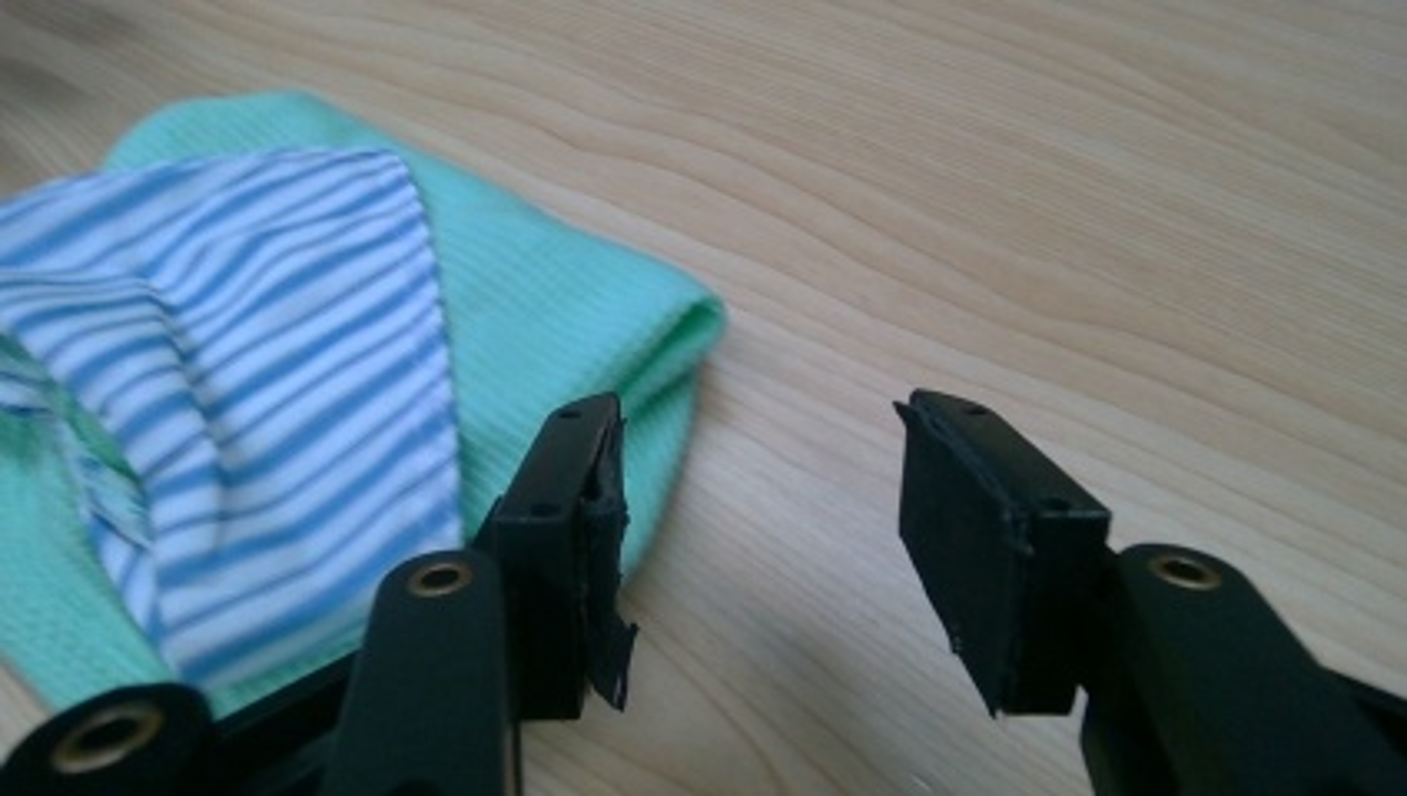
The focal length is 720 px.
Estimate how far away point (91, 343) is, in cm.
13.5
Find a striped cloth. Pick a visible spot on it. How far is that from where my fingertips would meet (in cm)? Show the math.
Where the fingertips would meet: pixel (759, 439), depth ~ 11.2 cm
Striped cloth: pixel (220, 290), depth ~ 15.2 cm
Ahead = object depth - fingertip depth = 15.2 - 11.2 = 4.0 cm
Right of the fingertips ~ -11.1 cm
Down from the fingertips ~ -2.9 cm
Total distance = sqrt(ahead**2 + right**2 + down**2) = sqrt(4.0**2 + (-11.1)**2 + (-2.9)**2) = 12.1 cm
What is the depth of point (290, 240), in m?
0.16
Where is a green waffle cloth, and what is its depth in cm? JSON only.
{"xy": [579, 323], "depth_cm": 14.4}
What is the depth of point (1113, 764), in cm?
6.4
